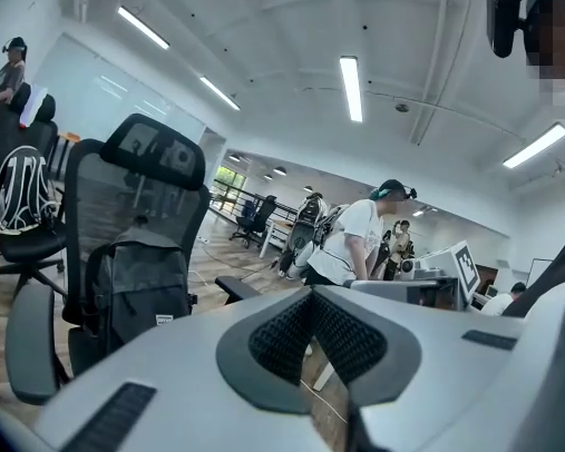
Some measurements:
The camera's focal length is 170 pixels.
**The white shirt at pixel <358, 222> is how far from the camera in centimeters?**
Approximately 106 cm

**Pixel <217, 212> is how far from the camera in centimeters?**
Approximately 495 cm

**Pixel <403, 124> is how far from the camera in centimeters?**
Approximately 255 cm

